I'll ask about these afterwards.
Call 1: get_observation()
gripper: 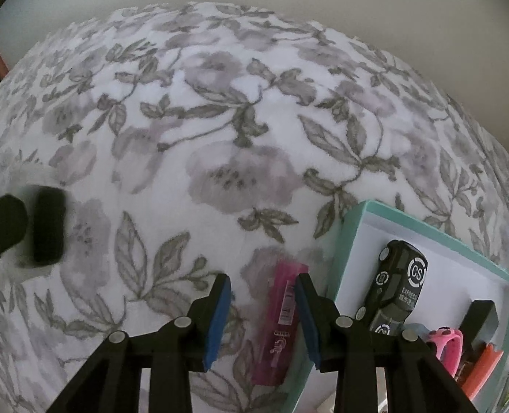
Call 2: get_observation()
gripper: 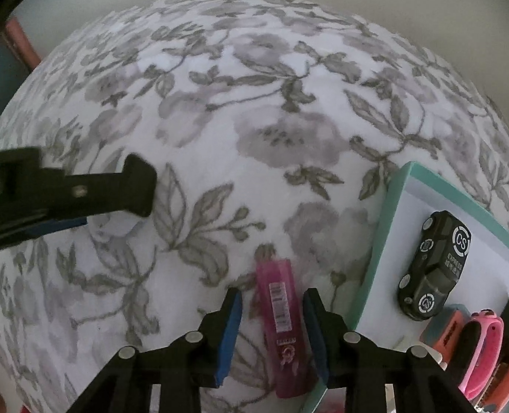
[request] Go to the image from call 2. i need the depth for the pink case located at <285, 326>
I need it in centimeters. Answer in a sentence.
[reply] From the lens, the pink case located at <285, 326> is about 10.8 cm away.
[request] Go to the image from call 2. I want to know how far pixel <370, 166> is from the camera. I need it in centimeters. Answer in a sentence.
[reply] The depth at pixel <370, 166> is 14.2 cm.
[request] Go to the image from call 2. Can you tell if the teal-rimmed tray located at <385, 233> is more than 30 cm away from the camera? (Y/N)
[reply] N.
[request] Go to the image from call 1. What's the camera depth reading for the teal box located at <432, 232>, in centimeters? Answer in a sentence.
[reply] The distance between the lens and the teal box located at <432, 232> is 12.2 cm.
